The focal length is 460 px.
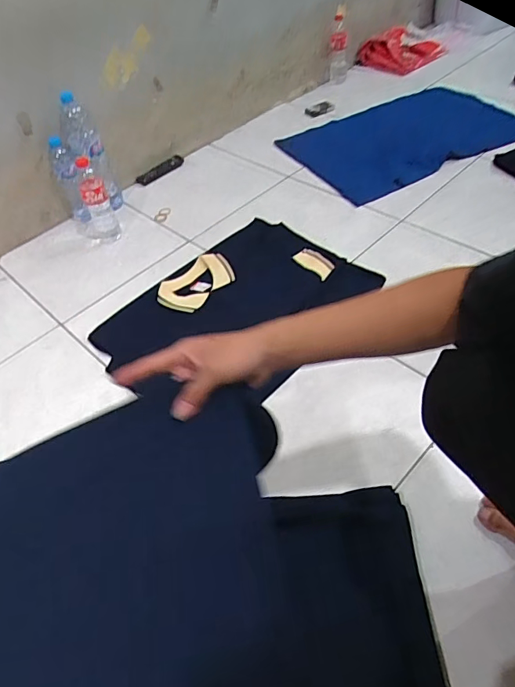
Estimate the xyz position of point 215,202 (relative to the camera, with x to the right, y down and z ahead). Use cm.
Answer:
(-12.5, -42.1, 137.8)

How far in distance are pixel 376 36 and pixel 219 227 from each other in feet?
2.472

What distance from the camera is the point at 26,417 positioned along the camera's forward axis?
931mm

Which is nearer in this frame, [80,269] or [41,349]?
[41,349]

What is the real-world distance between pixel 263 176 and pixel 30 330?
0.789m

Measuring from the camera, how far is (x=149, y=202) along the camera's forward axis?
4.481 ft

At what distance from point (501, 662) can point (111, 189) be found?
4.483 feet

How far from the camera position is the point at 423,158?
118.1 cm

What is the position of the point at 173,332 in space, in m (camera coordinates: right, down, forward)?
(-0.187, -0.024, 1.034)

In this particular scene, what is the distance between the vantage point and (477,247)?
1.042 metres

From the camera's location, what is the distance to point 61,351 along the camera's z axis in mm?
1016

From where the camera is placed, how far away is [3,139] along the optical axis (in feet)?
3.596

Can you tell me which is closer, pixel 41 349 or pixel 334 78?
pixel 41 349

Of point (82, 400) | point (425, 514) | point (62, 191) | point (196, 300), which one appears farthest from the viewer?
point (62, 191)

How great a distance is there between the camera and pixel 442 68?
1390 millimetres

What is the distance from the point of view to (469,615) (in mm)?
616

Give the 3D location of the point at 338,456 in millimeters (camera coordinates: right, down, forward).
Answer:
(137, 190, 777)

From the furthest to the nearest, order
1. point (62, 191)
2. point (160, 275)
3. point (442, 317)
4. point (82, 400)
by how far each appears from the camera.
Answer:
point (62, 191)
point (160, 275)
point (82, 400)
point (442, 317)

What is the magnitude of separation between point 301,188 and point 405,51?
1.895 ft

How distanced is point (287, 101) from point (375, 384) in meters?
0.992

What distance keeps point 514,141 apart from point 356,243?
46.8cm

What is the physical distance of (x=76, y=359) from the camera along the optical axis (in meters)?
0.997

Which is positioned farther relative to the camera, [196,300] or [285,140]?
[285,140]
